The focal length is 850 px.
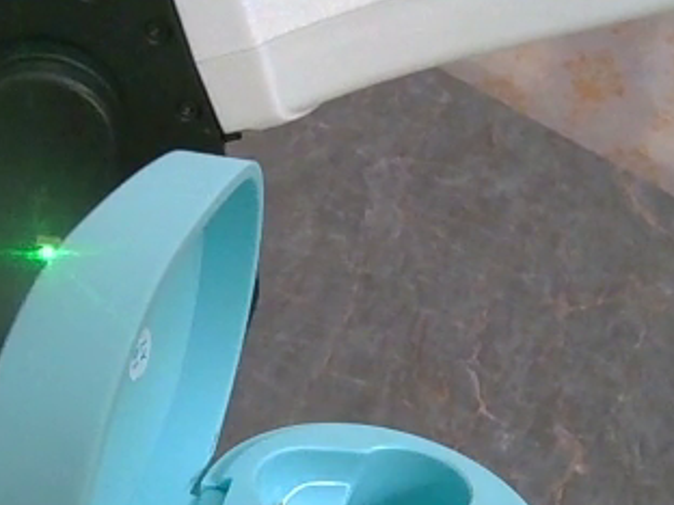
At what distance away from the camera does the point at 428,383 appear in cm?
51.3

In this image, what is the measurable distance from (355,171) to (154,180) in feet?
1.901

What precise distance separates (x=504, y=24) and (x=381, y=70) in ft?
0.106

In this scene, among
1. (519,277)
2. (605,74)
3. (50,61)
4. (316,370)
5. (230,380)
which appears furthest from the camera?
(605,74)

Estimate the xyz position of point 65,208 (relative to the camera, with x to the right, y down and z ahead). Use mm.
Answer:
(-69, -11, 216)

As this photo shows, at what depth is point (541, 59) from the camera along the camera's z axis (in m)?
0.802

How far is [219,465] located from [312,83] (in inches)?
5.51

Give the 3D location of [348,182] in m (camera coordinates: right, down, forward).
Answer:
(0.009, -0.051, 0.641)

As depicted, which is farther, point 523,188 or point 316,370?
point 523,188

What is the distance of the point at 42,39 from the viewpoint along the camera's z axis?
0.199 metres

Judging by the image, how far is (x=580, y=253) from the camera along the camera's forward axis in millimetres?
645

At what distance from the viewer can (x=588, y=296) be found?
611mm

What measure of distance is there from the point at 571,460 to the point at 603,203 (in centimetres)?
27.3

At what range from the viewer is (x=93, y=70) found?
20.2cm

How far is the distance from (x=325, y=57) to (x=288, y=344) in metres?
0.315

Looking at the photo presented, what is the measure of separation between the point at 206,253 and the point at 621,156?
0.770 m

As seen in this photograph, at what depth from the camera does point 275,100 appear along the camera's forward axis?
21.7cm

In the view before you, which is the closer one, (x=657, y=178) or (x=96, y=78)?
(x=96, y=78)

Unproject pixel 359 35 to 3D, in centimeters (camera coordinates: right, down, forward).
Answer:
(0.5, -5.2, 21.2)

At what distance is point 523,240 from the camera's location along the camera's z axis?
64.0cm

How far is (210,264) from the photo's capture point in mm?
94

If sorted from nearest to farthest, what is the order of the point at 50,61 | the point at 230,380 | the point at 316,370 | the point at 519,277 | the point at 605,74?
the point at 230,380 < the point at 50,61 < the point at 316,370 < the point at 519,277 < the point at 605,74
